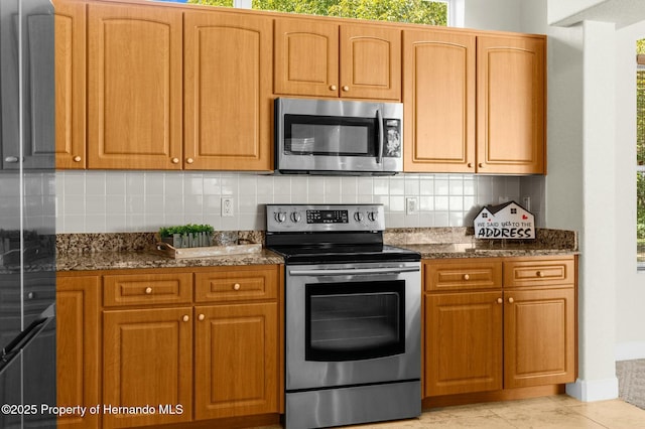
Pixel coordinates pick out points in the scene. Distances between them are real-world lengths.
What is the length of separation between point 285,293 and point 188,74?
1.24 m

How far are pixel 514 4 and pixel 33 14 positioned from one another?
3164 millimetres

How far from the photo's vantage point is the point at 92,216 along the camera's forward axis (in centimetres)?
324

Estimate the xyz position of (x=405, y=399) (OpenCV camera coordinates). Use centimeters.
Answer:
(43, 96, 304)

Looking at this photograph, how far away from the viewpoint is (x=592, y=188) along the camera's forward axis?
11.0 ft

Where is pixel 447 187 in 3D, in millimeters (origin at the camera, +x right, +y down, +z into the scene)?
(822, -175, 3834)

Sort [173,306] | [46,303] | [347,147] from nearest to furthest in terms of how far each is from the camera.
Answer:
[46,303] → [173,306] → [347,147]

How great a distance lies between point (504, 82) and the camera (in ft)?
11.5

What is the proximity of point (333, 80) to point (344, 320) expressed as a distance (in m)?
1.32

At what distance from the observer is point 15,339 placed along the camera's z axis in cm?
157

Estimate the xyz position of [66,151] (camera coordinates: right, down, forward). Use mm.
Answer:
(-1257, -309, 2867)

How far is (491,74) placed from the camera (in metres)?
3.50

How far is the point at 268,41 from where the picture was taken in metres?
3.14

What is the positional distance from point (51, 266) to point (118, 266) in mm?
651

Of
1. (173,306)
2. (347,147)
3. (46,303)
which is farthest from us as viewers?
(347,147)

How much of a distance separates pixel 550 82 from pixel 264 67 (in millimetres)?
1761

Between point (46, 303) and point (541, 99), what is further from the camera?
point (541, 99)

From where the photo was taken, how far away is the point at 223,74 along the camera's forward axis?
10.1 feet

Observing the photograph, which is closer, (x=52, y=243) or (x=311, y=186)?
(x=52, y=243)

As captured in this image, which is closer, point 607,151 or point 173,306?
point 173,306

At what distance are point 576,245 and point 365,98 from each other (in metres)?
1.49

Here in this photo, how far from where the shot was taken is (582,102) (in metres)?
3.34

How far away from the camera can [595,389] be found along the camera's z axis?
3.36m
